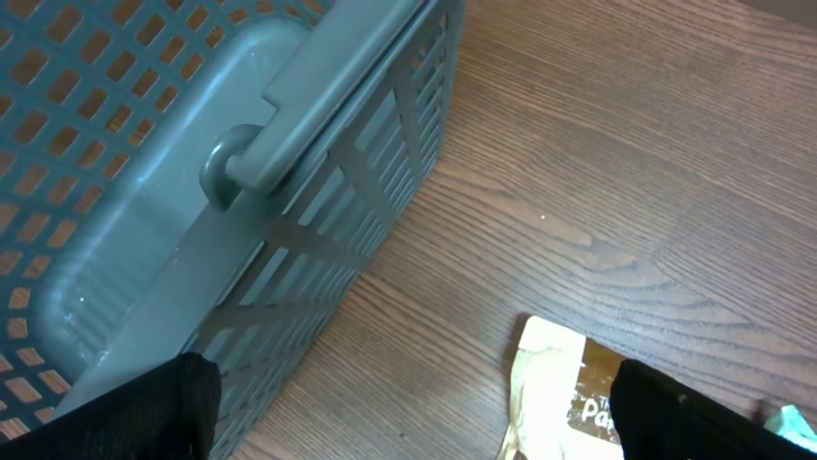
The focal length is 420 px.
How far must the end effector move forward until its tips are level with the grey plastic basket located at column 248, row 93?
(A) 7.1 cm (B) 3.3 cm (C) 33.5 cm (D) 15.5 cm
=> C
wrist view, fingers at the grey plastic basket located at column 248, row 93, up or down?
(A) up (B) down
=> A
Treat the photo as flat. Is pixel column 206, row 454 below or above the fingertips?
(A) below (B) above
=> A
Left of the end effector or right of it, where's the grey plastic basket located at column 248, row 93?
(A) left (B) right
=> A
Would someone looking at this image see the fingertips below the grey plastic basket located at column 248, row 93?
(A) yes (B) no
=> A
